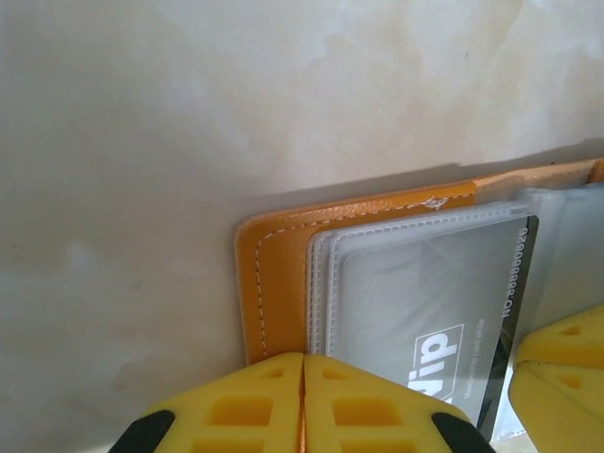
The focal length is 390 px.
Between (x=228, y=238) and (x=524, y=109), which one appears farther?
(x=524, y=109)

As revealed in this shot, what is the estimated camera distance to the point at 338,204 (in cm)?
8.1

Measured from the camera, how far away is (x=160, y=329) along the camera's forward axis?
7.8 cm

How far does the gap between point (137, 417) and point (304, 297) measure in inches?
1.76

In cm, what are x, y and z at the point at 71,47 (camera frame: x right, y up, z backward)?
(-3.3, 2.6, -5.5)

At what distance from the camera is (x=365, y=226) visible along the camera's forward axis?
8.3 centimetres

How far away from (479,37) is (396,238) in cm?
4.7

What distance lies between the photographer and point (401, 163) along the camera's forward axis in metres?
0.087

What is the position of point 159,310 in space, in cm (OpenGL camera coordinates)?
(-2.8, -1.7, -7.6)

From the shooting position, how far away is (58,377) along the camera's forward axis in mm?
73

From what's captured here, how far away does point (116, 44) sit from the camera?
5.7cm

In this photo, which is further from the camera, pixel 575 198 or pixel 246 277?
pixel 575 198

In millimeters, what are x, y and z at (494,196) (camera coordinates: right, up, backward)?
(49, 8, -99)

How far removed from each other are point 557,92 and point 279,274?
8.6 cm

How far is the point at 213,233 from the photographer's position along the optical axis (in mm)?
75

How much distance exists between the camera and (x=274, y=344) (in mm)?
86

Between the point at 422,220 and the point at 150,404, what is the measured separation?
0.072 metres

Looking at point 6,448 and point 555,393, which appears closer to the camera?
point 6,448

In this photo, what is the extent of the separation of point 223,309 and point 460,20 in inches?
3.06

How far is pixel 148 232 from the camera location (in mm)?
70

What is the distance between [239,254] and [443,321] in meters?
0.062
